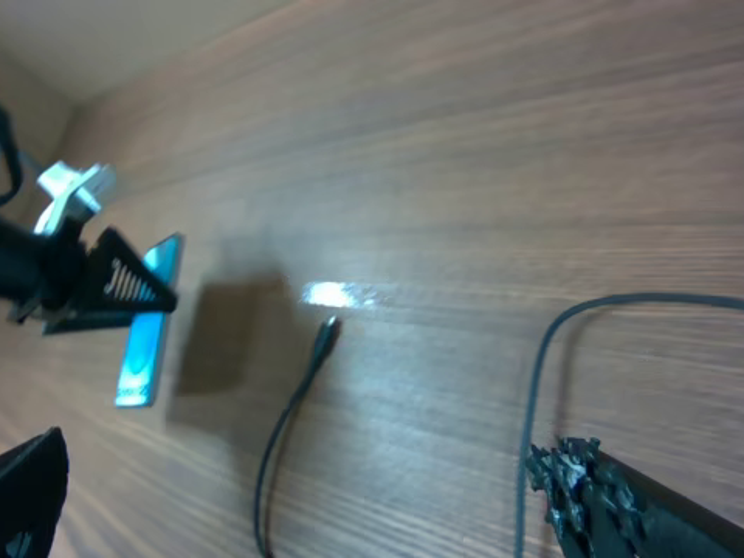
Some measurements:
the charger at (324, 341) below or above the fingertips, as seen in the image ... above
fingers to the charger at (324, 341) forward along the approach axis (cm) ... 24
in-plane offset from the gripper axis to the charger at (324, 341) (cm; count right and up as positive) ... (1, -12)
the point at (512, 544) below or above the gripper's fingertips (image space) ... below
